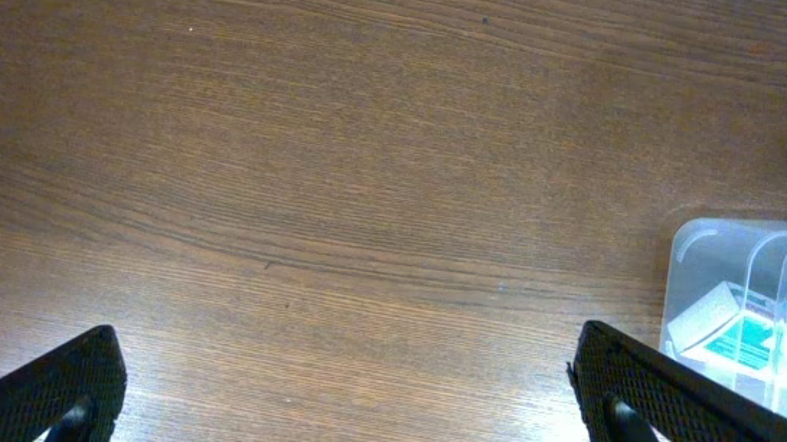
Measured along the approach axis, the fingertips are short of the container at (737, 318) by 13.9 centimeters.
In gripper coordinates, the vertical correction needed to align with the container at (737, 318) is 11.9 centimeters down.
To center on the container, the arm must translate right.
